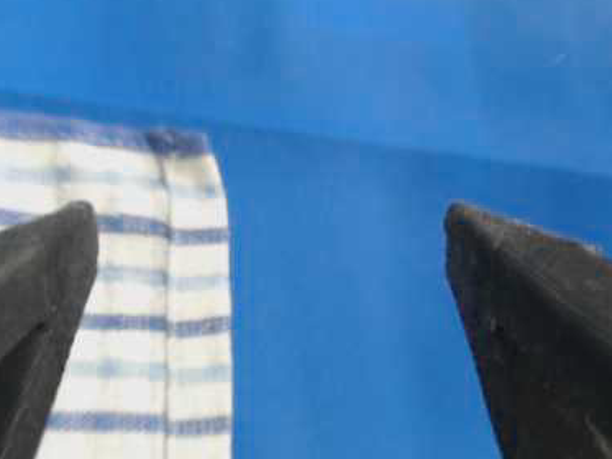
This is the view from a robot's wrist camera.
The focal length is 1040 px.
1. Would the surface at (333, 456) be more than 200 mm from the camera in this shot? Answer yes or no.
Yes.
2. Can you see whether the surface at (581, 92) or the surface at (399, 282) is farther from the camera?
surface at (581, 92)
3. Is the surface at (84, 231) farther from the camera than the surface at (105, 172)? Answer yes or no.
No.
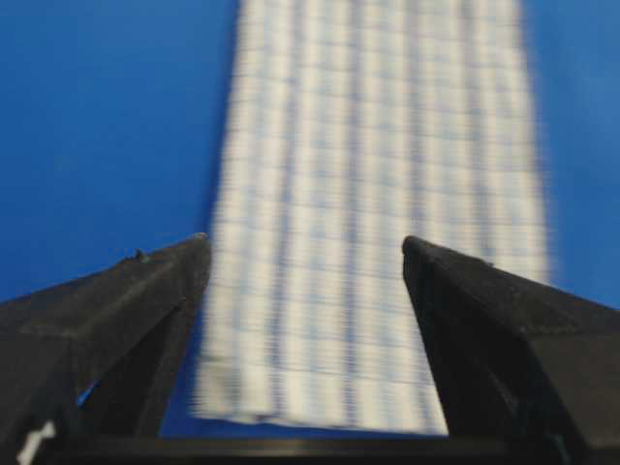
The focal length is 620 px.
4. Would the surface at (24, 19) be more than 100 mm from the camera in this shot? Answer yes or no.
Yes.
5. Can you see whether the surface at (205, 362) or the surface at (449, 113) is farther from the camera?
surface at (449, 113)
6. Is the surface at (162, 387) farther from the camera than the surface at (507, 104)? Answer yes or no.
No.
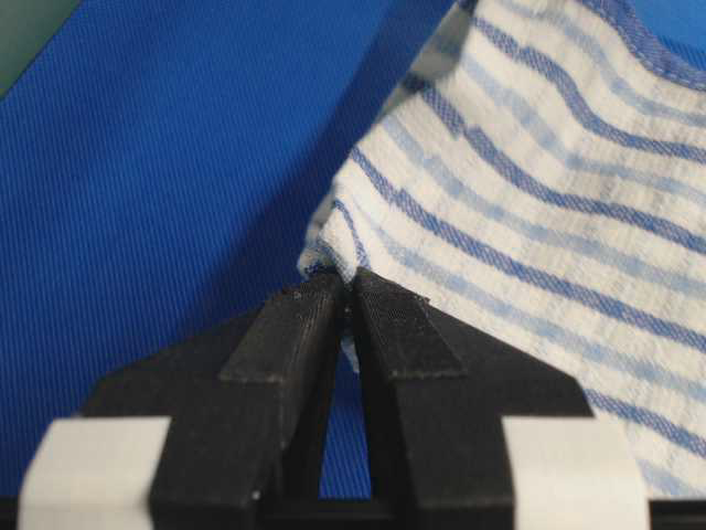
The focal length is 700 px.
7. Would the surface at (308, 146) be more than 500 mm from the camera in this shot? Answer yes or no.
No.
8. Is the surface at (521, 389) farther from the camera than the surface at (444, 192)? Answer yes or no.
No.
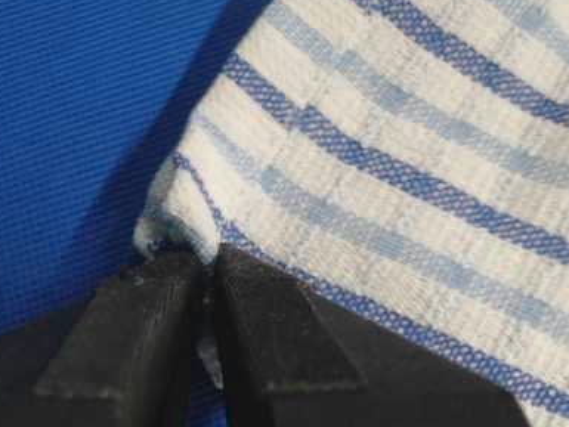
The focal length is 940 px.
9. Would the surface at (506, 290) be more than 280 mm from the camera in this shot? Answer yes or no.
No.
